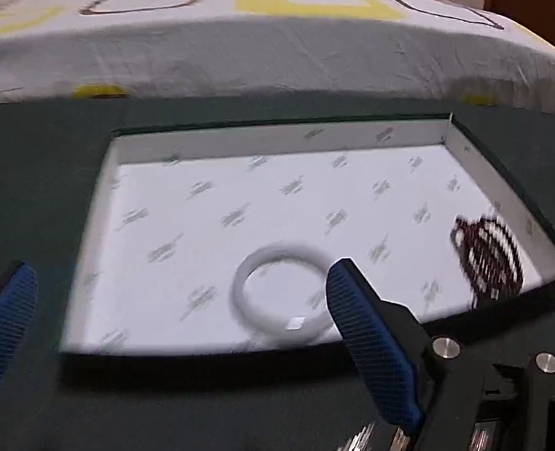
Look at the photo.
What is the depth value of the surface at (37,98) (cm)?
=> 48.2 centimetres or so.
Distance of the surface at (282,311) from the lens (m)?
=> Around 0.235 metres.
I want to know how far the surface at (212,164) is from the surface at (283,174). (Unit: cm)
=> Straight line: 6.1 centimetres.
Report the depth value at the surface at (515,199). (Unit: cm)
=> The surface at (515,199) sits about 29.1 centimetres away.
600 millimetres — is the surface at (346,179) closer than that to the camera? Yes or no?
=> yes
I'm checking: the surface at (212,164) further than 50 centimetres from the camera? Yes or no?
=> no
